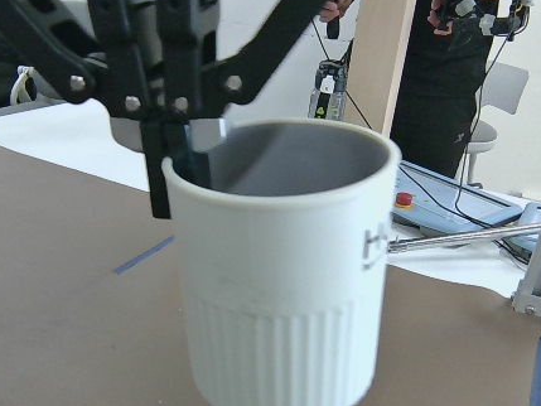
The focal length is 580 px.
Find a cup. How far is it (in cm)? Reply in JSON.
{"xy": [281, 243], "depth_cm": 16.9}
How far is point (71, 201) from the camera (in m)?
0.73
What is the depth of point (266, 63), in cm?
17.8
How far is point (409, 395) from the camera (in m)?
0.46
